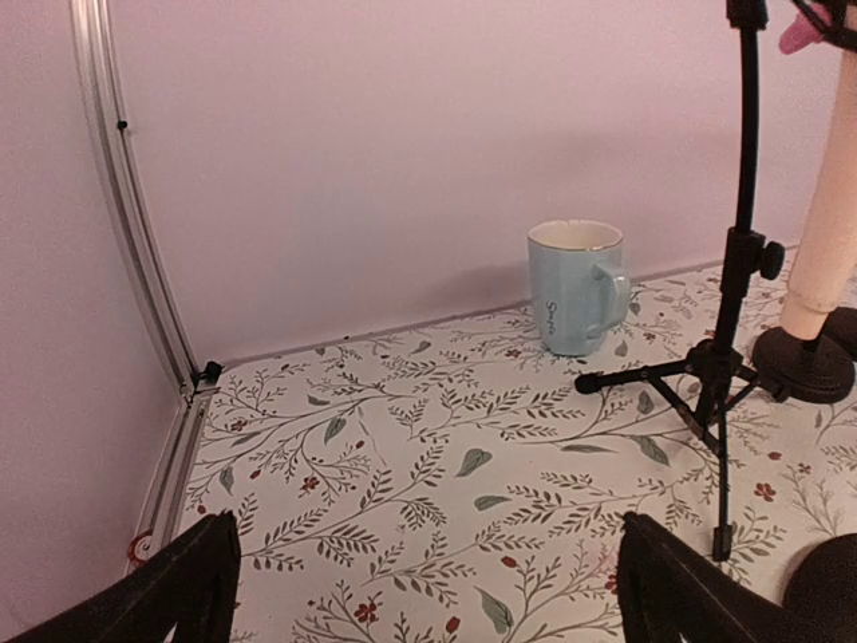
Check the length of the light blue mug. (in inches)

It measures roughly 5.0 inches.

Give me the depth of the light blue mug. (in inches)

I'd say 13.9 inches.

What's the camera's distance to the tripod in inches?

Estimated at 10.0 inches.

